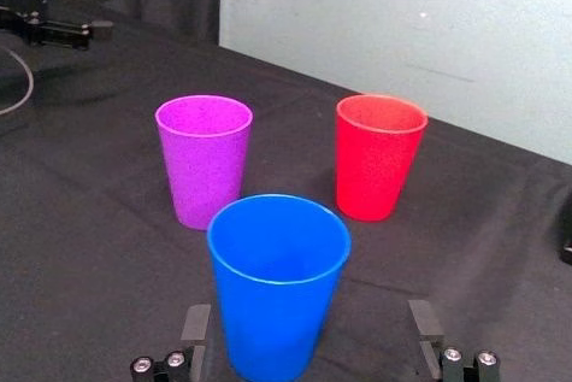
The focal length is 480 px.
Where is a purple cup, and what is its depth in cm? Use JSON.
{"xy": [205, 159], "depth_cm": 30.0}
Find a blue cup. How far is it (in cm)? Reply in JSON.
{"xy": [278, 287], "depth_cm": 18.8}
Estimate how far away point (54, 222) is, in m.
0.335
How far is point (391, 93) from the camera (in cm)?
87.5
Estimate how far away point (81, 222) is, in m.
0.337
